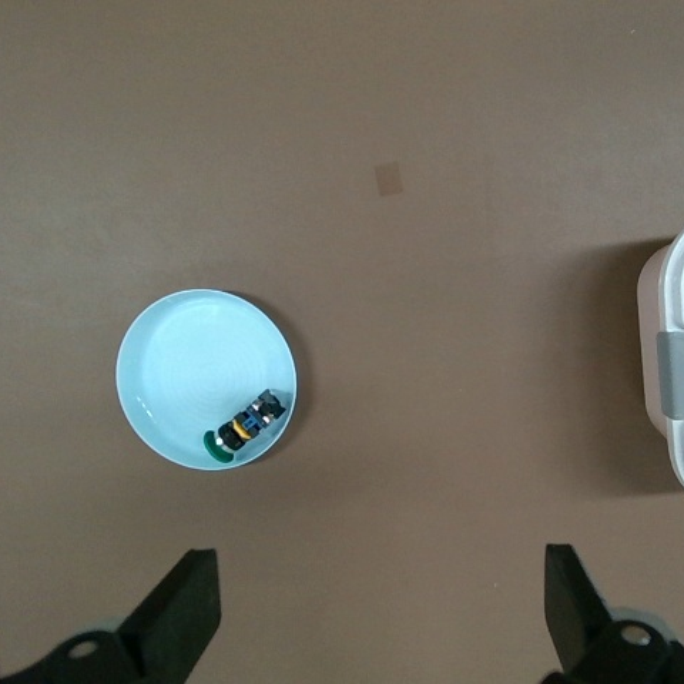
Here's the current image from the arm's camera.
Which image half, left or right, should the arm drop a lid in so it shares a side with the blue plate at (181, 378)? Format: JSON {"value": "left"}
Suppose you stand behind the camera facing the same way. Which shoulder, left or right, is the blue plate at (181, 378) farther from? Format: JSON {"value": "right"}
